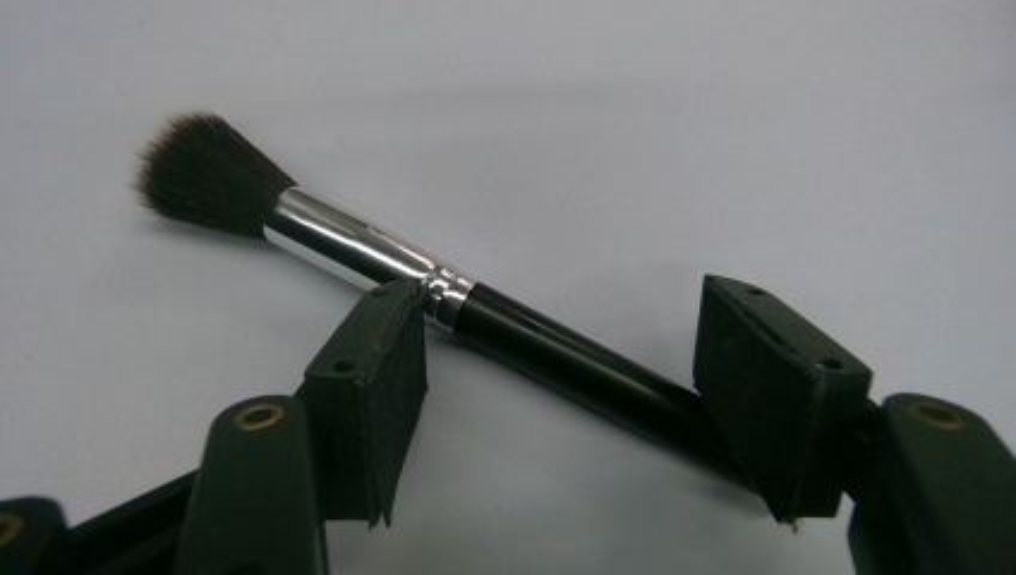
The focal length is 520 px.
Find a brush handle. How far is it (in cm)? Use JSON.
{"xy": [602, 379], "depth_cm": 10.1}
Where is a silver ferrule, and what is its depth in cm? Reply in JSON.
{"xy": [312, 228], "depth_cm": 10.8}
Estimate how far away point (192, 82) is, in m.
0.136
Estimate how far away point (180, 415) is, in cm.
9.9
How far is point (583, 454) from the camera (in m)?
0.101
